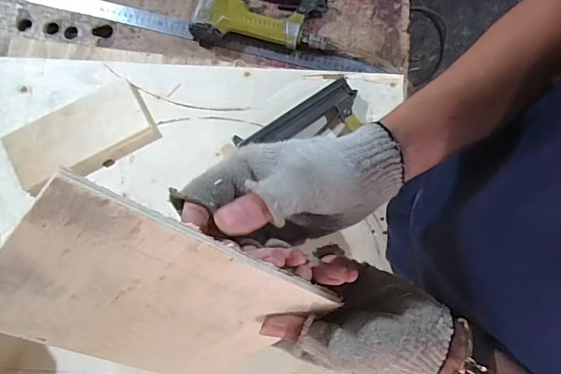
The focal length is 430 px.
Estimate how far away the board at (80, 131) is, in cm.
63.4
